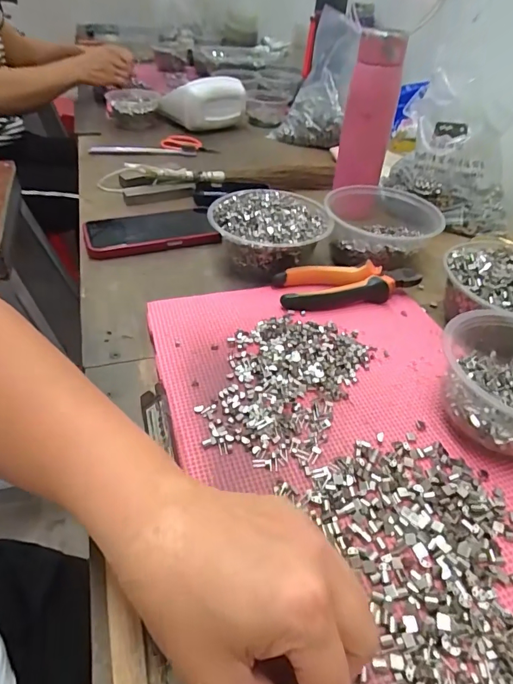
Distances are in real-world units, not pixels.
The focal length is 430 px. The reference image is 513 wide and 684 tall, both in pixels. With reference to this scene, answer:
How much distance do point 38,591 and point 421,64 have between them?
3.258 feet

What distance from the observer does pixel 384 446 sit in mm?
308

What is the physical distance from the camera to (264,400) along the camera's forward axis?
0.330m

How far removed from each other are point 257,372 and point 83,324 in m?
0.182

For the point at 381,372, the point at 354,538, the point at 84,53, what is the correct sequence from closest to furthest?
the point at 354,538, the point at 381,372, the point at 84,53

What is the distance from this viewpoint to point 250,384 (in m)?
0.340

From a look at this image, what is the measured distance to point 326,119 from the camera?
0.830 m

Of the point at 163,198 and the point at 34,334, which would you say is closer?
the point at 34,334

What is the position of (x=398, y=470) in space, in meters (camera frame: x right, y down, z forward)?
(0.096, 0.088, 0.293)

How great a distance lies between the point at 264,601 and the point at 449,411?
216mm

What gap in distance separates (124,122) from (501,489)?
2.924 ft

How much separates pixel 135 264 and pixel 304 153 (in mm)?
532

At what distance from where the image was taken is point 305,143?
85.0cm

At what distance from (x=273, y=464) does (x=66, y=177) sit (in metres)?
0.992

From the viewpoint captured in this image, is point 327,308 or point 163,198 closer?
point 327,308

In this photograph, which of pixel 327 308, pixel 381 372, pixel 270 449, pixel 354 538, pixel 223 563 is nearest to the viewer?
pixel 223 563

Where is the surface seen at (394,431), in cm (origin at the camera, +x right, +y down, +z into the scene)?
(10.3, 6.6, 32.0)

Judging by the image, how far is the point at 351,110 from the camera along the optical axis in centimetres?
54.3

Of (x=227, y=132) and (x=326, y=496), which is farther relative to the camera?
(x=227, y=132)

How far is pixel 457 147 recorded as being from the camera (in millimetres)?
561

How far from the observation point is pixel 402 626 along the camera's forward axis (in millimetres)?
225

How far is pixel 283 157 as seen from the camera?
2.902ft

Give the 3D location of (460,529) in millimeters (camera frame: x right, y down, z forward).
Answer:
(125, 114, 265)
